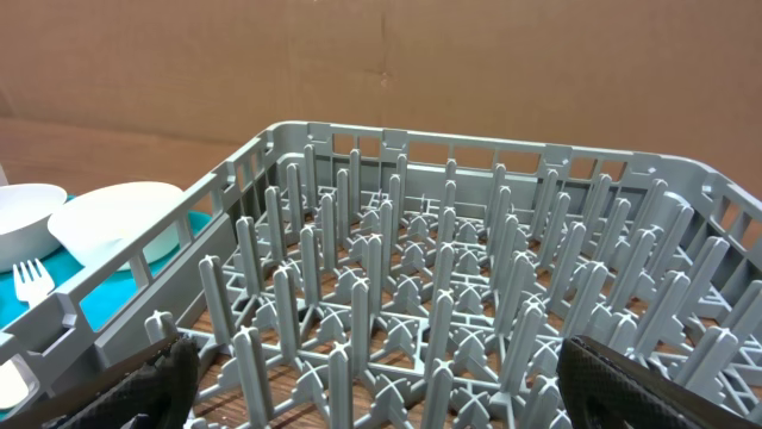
The small white bowl at pixel [112, 213] sits on which side of the fingers, left or right?
=> Relative to the end effector, the small white bowl at pixel [112, 213] falls on the left.
